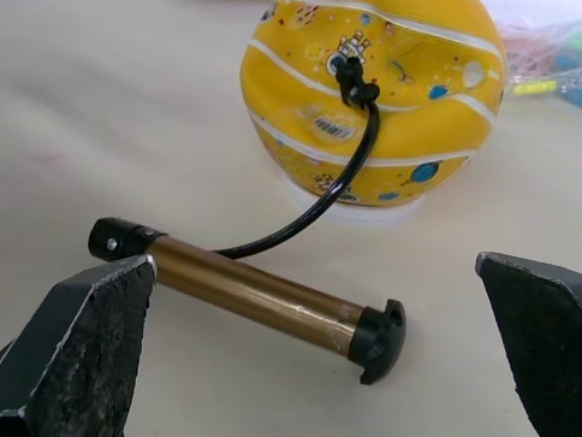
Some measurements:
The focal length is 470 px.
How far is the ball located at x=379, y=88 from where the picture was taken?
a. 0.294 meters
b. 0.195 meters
a
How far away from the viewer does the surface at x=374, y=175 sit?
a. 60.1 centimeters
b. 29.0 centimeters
b
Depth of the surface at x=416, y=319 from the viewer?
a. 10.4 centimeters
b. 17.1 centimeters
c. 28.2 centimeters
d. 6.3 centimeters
c
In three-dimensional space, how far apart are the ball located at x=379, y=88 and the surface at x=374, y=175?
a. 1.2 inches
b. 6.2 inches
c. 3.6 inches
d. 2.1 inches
d
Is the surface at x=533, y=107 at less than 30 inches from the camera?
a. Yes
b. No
a
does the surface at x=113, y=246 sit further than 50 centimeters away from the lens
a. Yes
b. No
b
